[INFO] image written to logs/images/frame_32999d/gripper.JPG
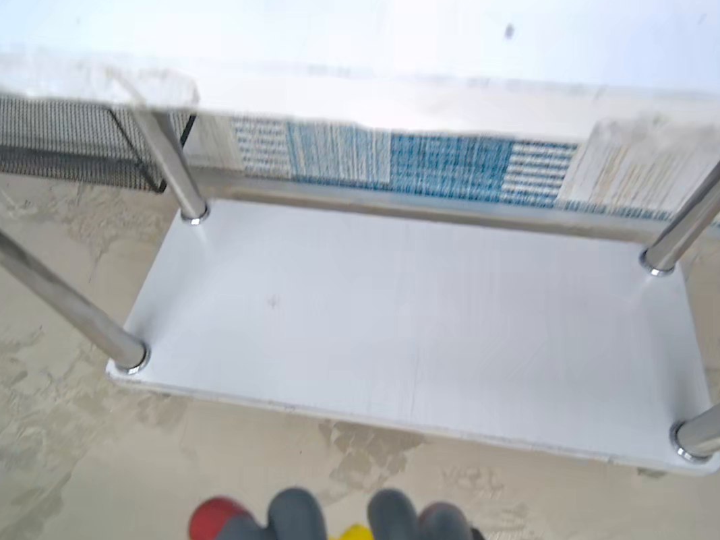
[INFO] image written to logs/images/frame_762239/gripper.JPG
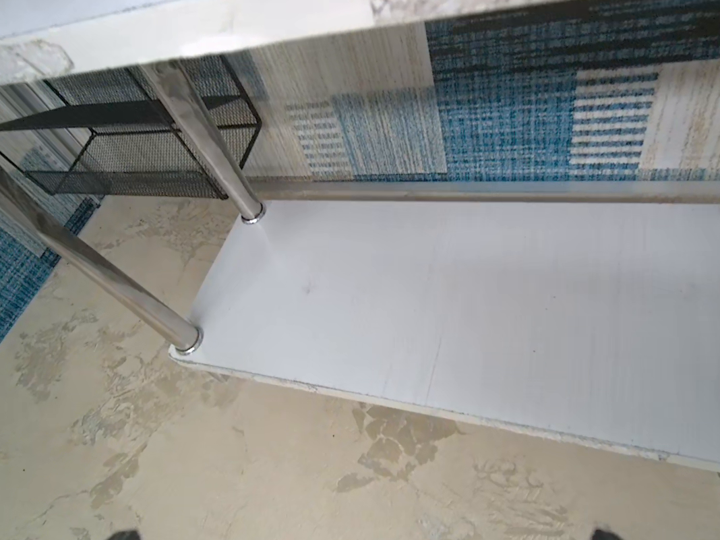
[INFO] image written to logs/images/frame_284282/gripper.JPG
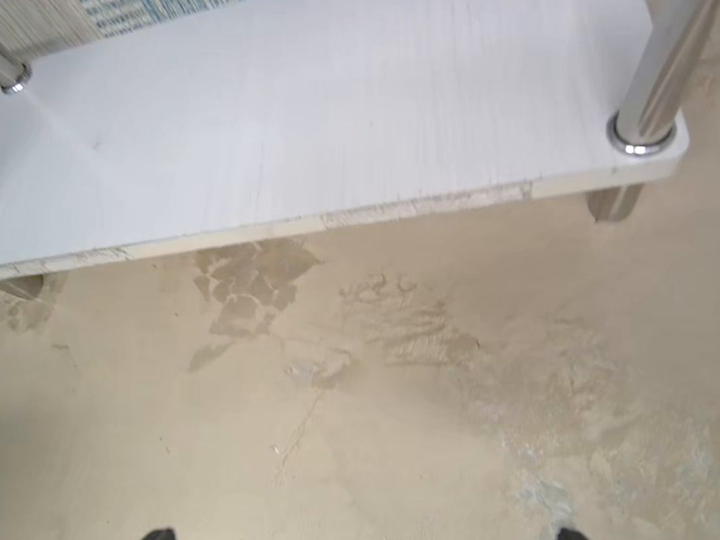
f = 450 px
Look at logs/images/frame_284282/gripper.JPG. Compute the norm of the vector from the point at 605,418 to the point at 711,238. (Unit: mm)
120
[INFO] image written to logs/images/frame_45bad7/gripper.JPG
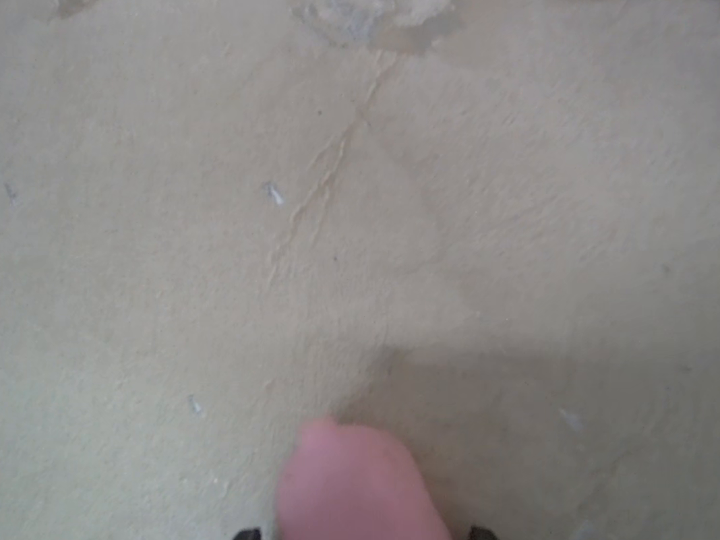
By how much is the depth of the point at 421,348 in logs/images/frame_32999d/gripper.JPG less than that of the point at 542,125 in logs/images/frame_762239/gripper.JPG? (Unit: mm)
111
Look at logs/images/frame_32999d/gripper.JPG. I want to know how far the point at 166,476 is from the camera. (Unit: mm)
403
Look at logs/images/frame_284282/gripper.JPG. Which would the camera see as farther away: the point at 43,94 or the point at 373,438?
point at 43,94
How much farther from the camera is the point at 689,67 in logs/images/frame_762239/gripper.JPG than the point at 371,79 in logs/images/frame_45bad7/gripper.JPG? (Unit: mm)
295
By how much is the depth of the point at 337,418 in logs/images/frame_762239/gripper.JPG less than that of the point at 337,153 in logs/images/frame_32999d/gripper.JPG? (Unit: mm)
161
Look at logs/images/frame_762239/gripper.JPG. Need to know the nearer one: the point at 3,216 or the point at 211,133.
point at 211,133
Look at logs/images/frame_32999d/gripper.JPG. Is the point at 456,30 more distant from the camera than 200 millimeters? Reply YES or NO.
NO
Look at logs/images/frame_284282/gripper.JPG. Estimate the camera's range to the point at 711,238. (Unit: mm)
267
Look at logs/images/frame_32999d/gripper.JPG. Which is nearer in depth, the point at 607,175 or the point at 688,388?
point at 688,388
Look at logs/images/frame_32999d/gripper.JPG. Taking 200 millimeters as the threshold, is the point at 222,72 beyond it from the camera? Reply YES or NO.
NO
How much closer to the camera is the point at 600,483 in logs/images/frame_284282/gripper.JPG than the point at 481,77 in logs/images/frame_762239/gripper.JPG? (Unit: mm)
255
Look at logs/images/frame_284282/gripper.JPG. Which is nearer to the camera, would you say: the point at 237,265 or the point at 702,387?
point at 702,387
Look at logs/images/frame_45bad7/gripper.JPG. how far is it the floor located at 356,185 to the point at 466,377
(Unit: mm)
51
